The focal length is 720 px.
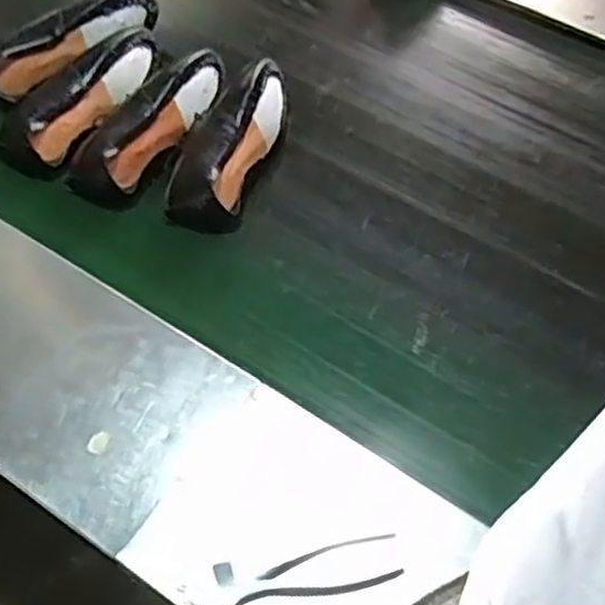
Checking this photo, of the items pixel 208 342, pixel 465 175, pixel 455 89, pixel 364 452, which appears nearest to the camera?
pixel 364 452

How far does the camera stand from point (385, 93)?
3.588ft

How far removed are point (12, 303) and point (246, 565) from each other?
42.2 cm

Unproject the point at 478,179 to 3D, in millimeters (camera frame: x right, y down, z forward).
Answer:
(252, -172, 986)

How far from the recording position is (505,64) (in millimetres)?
1110

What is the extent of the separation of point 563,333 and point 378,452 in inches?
10.84

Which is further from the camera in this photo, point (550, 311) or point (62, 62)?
point (62, 62)

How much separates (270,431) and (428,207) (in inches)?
15.31

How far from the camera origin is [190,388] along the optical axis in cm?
79.2

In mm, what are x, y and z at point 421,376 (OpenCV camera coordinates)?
(140, 86, 806)

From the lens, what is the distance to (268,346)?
837 millimetres

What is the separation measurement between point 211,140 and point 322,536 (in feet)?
1.698

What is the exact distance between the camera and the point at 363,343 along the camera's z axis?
0.837 meters

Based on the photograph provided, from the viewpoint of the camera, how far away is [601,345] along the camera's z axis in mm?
815

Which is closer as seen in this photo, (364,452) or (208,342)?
(364,452)

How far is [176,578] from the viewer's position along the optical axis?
0.678 metres

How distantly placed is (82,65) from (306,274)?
1.414ft

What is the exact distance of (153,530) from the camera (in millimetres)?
706

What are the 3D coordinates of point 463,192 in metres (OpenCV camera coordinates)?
(0.226, -0.151, 0.971)

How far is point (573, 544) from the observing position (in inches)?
10.07

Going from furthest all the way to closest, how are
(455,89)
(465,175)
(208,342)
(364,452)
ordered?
(455,89), (465,175), (208,342), (364,452)

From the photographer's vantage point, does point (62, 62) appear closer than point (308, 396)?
No
